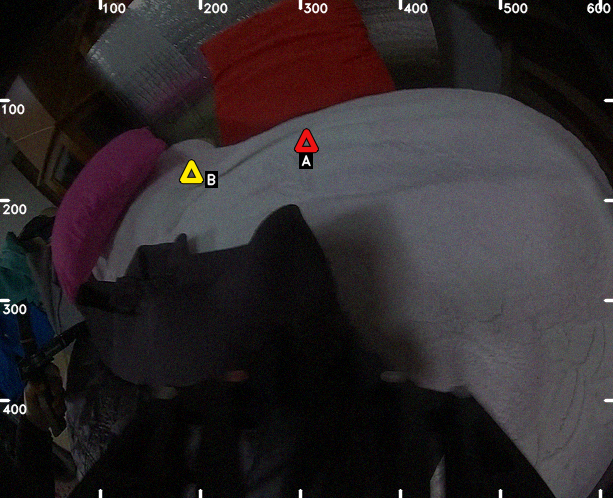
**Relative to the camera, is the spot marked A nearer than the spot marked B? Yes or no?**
Yes.

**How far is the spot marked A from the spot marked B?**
22.9 cm.

